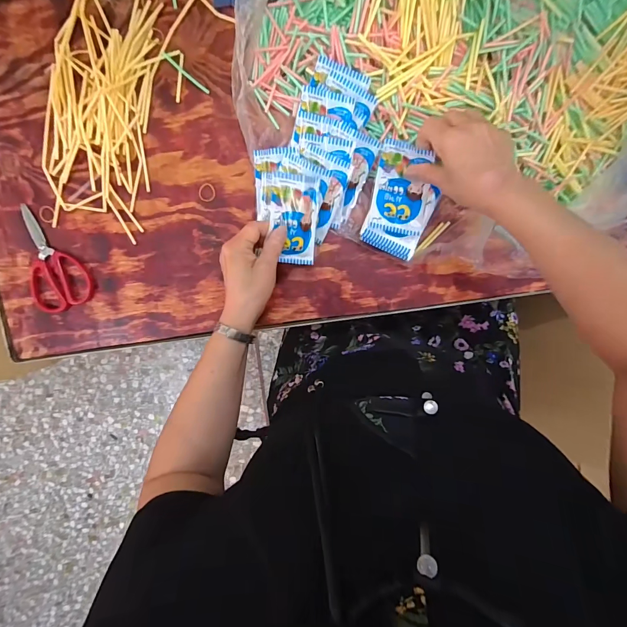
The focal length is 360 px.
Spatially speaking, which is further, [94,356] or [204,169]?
[94,356]

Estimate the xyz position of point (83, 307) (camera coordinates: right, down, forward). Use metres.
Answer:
(-0.323, -0.008, 0.500)

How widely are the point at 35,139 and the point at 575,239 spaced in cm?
63.4

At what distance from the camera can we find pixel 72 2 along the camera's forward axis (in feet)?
1.457

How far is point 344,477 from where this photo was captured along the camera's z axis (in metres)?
0.233

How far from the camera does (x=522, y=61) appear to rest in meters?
0.408

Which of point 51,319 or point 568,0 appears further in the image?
point 51,319

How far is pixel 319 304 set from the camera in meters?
0.483

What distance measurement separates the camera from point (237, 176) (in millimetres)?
481

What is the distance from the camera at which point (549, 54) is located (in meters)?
0.401

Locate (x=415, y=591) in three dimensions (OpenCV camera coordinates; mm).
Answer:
(52, 140, 179)

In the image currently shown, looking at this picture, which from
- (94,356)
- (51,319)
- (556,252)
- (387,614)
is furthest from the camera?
(94,356)

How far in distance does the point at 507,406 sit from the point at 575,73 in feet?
1.337

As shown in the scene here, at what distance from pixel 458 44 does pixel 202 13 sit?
317mm

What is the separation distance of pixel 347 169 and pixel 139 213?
28.1cm

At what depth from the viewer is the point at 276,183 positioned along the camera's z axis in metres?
0.403

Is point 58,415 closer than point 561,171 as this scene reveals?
No

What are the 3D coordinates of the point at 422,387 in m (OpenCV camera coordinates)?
(0.111, 0.075, 0.362)

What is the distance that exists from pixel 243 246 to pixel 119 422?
106.0 centimetres

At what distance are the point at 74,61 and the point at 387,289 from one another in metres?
0.494

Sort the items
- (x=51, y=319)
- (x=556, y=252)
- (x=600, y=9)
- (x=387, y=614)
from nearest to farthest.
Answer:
(x=387, y=614)
(x=556, y=252)
(x=600, y=9)
(x=51, y=319)

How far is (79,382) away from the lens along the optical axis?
116.5cm

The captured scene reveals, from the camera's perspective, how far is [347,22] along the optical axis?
419 mm
